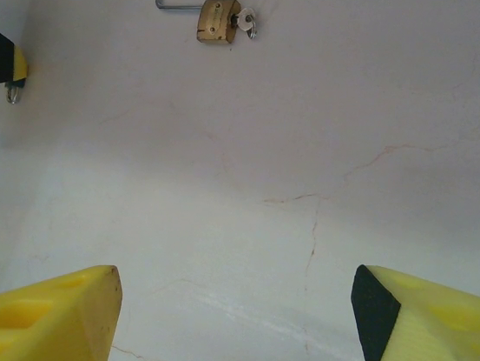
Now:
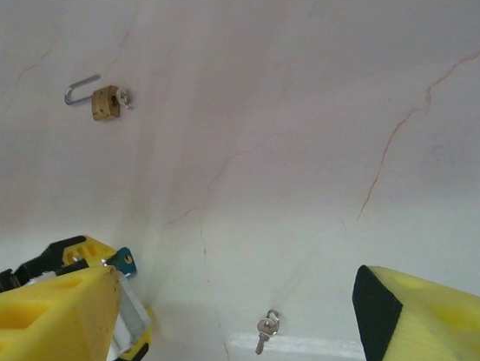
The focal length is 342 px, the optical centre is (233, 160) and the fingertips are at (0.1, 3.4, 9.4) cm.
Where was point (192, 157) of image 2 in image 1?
[332, 128]
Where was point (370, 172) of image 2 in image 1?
out of view
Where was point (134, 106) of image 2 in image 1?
[259, 37]
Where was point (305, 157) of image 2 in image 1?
out of view
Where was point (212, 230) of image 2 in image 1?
[330, 229]
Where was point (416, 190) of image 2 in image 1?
out of view
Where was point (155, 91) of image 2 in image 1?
[299, 26]
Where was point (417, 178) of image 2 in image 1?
out of view
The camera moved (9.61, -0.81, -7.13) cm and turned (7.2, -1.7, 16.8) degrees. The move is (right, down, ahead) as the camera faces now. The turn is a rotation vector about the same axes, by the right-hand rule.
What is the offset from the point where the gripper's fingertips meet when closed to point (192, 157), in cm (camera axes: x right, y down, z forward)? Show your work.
Same point in image 1: (332, 128)
Lens distortion: small
Corrected for the turn = (332, 128) rotated by (-7.2, 1.7, -16.8) degrees = (335, 142)
Shift in x = 335 - 192 = 143 px
Pixels from centre = 335 - 233 = 102 px
Depth = (focal length * move right - pixels from centre * move ahead) / shift = (342 * 9.61 - 102 * (-7.13)) / 143 = (3286.62 - (-727.26)) / 143 = 4013.88 / 143 = 28.1 cm
Right of the camera = (x - centre x) * depth / focal length = (192 - 233) * 28.1 / 342 = -3.4 cm
Down from the camera = (y - centre y) * depth / focal length = (157 - 160) * 28.1 / 342 = -0.2 cm
Offset = (right, down, depth) - fingertips = (-3.4, -0.2, 28.1) - (0.1, 3.4, 9.4) = (-3.5, -3.6, 18.7) cm
If I closed now, would that point be between the fingertips? no
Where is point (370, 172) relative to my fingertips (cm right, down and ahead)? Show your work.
Same point in image 1: out of view, so can't triangulate
Depth: about 21.1 cm
Right of the camera = (x - centre x) * depth / focal length = (370 - 233) * 21.1 / 342 = 8.5 cm
Down from the camera = (y - centre y) * depth / focal length = (172 - 160) * 21.1 / 342 = 0.7 cm
Offset = (right, down, depth) - fingertips = (8.5, 0.7, 21.1) - (0.1, 3.4, 9.4) = (8.4, -2.7, 11.7) cm
If I closed now, would that point be between the fingertips? no
